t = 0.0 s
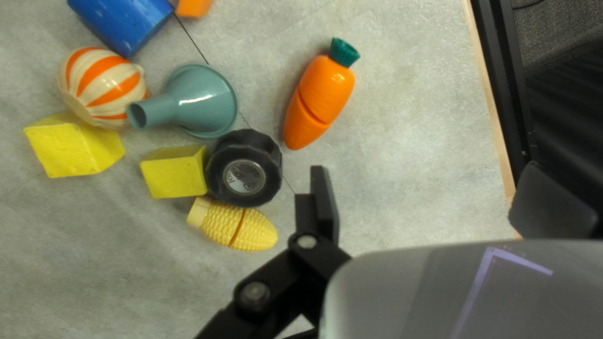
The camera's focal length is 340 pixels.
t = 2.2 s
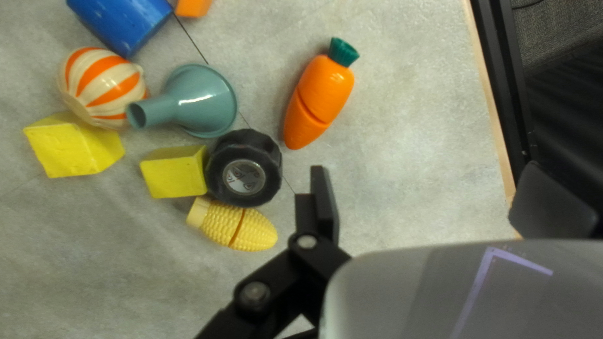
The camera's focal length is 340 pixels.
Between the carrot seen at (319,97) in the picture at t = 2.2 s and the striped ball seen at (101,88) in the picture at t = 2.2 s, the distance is one hundred twenty-eight millimetres.
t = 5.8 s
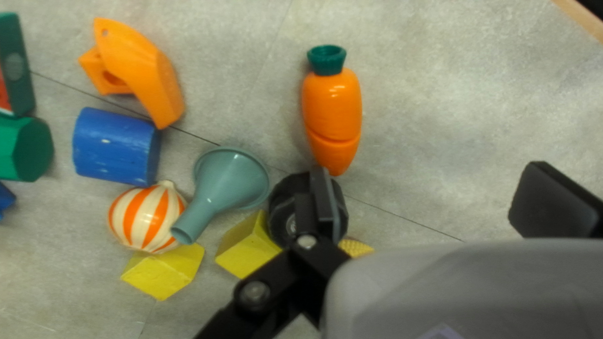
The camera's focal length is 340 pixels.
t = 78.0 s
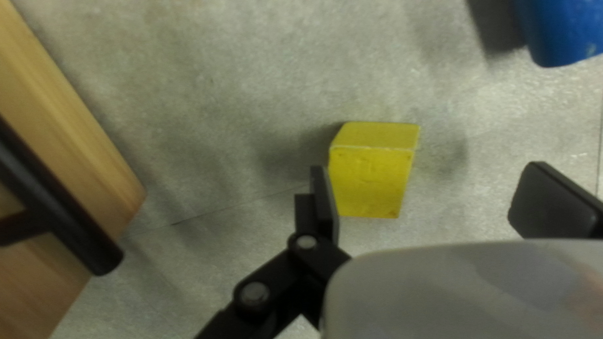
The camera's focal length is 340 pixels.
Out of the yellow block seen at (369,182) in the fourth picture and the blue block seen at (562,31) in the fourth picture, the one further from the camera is the yellow block.
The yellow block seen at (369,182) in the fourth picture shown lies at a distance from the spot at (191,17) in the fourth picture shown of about one hundred seven millimetres.
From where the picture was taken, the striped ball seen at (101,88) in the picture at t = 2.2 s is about one hundred ninety-two millimetres away.
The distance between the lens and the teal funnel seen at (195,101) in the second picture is two hundred nineteen millimetres.
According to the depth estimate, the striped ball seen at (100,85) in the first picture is one hundred ninety-two millimetres from the camera.
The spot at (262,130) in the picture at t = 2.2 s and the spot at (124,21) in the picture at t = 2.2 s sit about one hundred twelve millimetres from each other.
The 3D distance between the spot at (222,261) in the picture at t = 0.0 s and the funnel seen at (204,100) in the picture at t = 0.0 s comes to one hundred seventy-four millimetres.
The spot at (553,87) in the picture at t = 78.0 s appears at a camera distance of one hundred fifty-five millimetres.
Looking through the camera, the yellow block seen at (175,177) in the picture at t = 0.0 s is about two hundred forty-one millimetres away.
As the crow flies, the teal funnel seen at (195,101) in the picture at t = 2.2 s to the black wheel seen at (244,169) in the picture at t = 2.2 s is fifty-eight millimetres.
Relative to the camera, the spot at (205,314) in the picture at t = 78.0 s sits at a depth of two hundred sixty-two millimetres.
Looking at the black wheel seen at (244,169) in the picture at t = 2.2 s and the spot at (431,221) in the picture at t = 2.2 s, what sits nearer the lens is the black wheel seen at (244,169) in the picture at t = 2.2 s.
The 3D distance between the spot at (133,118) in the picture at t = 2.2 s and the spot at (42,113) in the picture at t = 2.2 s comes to one hundred three millimetres.
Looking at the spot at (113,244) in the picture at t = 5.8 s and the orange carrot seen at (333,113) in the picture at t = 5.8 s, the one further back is the spot at (113,244) in the picture at t = 5.8 s.
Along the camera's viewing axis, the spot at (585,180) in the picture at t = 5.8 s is two hundred fifty-nine millimetres out.
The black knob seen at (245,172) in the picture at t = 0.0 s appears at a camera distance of two hundred forty-seven millimetres.
